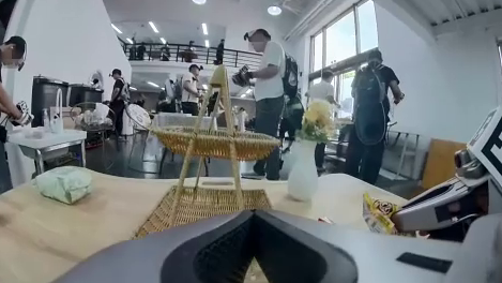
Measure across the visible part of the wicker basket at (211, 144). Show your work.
Real span ≈ 17.2 cm
Edge pixels: (158, 137), (272, 149)
Span in pixels = √((272 − 158)² + (149 − 137)²) = 115 px
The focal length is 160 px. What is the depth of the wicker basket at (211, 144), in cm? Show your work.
Depth = focal length × real span ÷ span in pixels = 160 × 17.2 ÷ 115 = 23.9 cm
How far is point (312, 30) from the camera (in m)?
5.239
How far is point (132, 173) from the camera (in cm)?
151.9
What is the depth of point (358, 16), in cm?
348.0
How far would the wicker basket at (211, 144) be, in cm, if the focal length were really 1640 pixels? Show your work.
Depth = focal length × real span ÷ span in pixels = 1640 × 17.2 ÷ 115 = 245.3 cm
